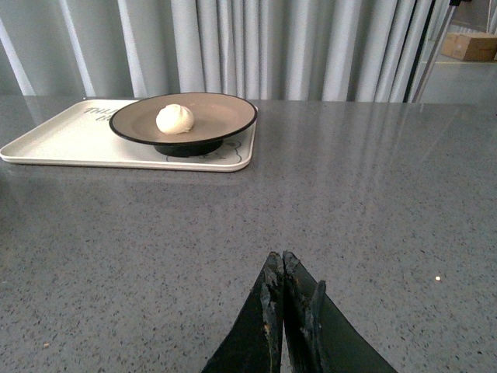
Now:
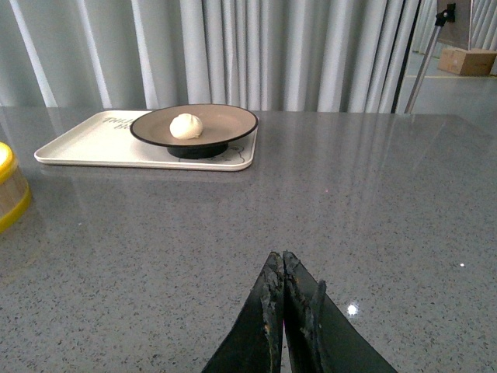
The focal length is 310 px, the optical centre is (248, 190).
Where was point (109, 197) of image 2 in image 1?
[83, 205]
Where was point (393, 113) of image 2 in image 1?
[405, 102]
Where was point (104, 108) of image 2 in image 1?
[87, 96]
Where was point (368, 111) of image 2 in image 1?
[378, 100]
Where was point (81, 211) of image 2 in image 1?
[47, 224]
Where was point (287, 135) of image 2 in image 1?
[290, 128]
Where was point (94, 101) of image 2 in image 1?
[76, 89]
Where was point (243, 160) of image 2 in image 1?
[240, 158]
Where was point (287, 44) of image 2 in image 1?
[289, 25]
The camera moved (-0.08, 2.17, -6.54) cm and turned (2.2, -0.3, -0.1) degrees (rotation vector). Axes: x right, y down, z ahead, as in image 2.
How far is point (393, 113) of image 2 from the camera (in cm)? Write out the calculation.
In image 1: (405, 102)
Lens distortion: small
Without the rotation = (405, 102) rotated by (-2.2, 0.3, 0.1) degrees = (406, 115)
Disparity in x = 406 − 393 = 13 px
Pixels from centre = 406 − 248 = 158 px
Depth = (focal length × move right − pixels from centre × move ahead) / disparity = (310 × (-0.08) − 158 × (-6.54)) / 13 = (-24.8 − (-1033.32)) / 13 = 1008.52 / 13 = 77.6 cm
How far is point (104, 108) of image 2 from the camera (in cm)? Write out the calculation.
In image 1: (87, 96)
Lens distortion: small
Without the rotation = (87, 96) rotated by (-2.2, 0.3, 0.1) degrees = (91, 109)
Disparity in x = 91 − 104 = -13 px
Pixels from centre = 91 − 248 = -157 px
Depth = (focal length × move right − pixels from centre × move ahead) / disparity = (310 × (-0.08) − (-157) × (-6.54)) / (-13) = (-24.8 − 1026.78) / (-13) = -1051.58 / (-13) = 80.9 cm
